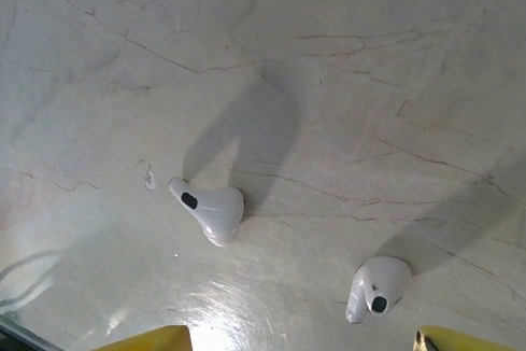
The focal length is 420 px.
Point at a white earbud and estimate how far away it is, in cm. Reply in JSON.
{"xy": [216, 209], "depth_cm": 13.3}
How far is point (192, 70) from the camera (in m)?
0.128
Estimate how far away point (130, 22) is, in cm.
13.1
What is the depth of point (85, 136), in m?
0.171
